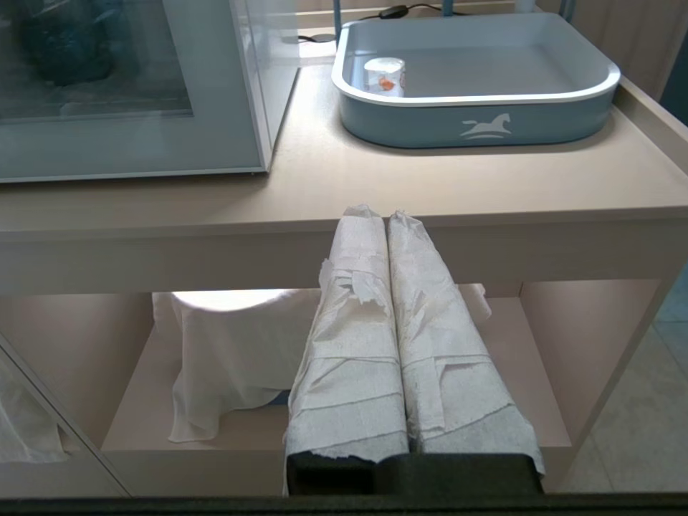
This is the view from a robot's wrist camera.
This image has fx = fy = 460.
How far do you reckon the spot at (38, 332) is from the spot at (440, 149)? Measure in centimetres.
About 61.5 cm.
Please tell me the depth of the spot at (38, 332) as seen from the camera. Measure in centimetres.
About 67.4 cm.
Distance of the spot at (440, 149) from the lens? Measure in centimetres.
About 54.4 cm.
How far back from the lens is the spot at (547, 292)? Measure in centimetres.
About 86.9 cm.
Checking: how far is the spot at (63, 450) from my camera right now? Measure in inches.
About 32.1 in.
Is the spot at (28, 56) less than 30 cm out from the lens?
No.
